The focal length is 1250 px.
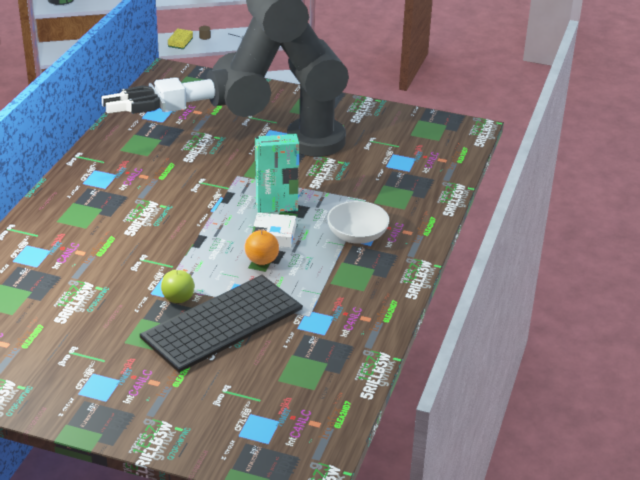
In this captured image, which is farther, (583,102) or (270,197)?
(583,102)

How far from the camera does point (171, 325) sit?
7.944 feet

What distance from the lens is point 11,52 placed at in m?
4.798

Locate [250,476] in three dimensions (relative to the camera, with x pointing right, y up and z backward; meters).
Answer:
(-0.118, -0.403, -2.132)

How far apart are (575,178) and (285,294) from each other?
6.323 ft

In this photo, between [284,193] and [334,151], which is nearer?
[284,193]

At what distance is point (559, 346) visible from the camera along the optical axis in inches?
136.86

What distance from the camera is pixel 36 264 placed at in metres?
2.598

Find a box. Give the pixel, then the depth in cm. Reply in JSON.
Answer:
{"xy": [277, 173], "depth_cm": 271.3}

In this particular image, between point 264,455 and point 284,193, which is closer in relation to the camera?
point 264,455

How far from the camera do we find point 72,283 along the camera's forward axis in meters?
2.549

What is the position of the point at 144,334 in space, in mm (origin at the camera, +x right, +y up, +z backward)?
(-337, -181, -2402)

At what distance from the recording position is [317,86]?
112.51 inches

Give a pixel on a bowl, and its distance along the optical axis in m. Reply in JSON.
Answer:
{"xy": [358, 221], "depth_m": 2.740}

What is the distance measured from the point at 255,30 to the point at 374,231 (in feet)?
1.703

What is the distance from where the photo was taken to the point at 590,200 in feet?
13.357

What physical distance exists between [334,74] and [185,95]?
34.3 cm

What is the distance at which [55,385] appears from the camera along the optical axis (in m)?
2.303

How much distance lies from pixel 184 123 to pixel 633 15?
2.759 m
